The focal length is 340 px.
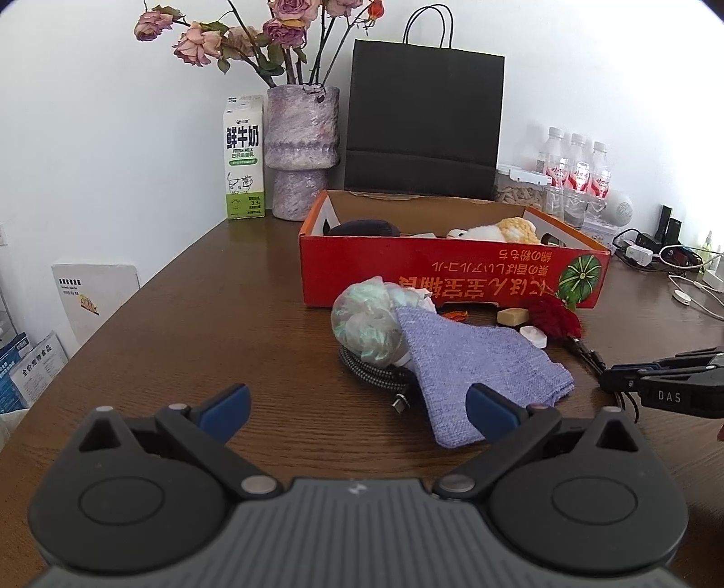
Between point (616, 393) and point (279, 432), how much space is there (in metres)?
0.268

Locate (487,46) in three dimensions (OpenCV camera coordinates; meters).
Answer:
(0.251, -0.503, 0.485)

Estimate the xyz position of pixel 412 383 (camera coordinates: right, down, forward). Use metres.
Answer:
(0.036, 0.055, 0.224)

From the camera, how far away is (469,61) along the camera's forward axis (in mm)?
424

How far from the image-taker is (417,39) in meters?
0.492

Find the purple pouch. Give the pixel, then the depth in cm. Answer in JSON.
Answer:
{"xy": [475, 367], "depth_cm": 22.3}

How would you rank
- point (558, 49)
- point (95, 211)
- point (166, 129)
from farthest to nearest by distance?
1. point (95, 211)
2. point (166, 129)
3. point (558, 49)

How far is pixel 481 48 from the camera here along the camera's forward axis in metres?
0.489

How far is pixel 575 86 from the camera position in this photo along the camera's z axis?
19.46 inches

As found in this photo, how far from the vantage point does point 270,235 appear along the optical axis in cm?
50.9

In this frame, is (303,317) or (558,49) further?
(558,49)

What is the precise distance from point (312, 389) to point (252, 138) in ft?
1.578

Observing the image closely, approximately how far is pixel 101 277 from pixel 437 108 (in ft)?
3.162

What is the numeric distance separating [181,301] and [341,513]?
336 mm

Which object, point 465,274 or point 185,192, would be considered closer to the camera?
point 465,274

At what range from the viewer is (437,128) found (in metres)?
0.487

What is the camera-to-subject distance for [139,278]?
0.782 meters

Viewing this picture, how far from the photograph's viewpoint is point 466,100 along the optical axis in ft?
1.497
